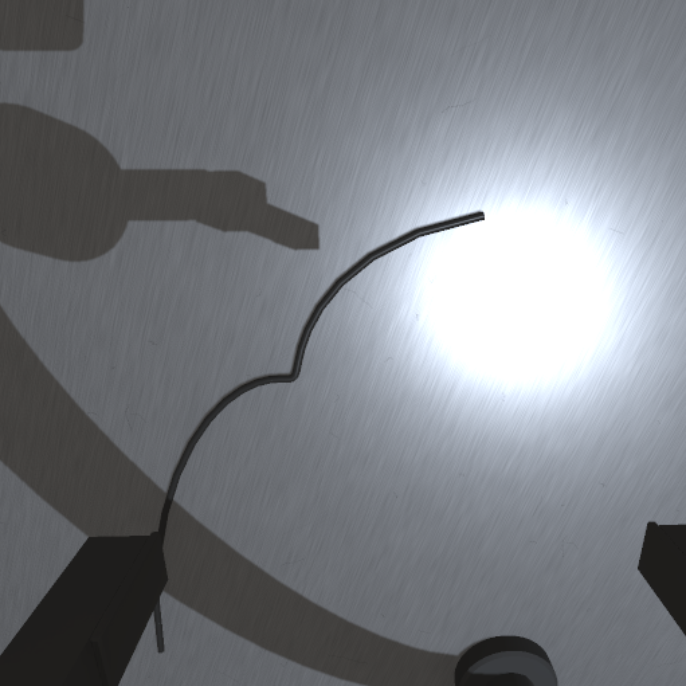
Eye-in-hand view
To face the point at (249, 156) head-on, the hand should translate 0.080 m left and 0.093 m up.
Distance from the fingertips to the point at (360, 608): 0.371 m.
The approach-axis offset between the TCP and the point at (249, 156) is 0.269 m.
